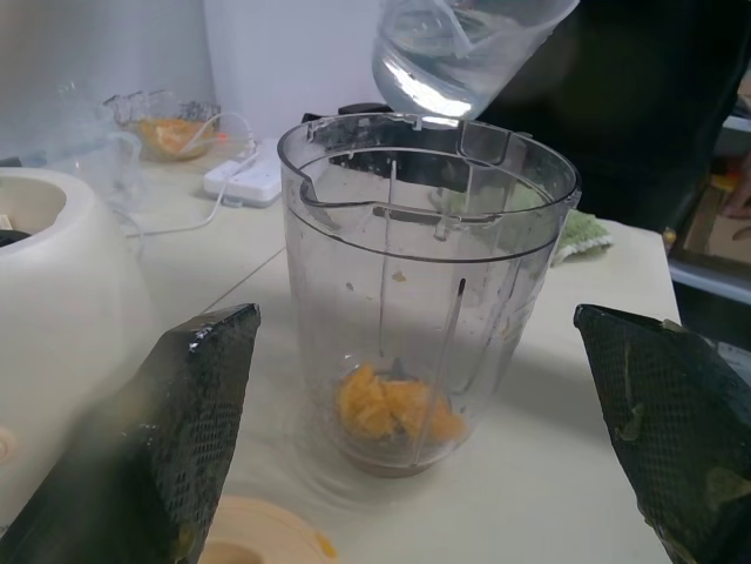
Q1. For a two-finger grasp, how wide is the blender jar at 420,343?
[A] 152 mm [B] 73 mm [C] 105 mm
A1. C

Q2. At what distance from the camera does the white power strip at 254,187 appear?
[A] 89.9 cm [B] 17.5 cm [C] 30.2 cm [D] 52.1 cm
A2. D

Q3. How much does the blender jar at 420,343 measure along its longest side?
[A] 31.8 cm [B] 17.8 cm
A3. B

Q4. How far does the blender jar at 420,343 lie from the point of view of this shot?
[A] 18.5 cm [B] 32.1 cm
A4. A

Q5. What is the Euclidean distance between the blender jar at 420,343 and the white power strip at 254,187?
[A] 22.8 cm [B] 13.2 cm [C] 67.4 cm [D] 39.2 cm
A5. D

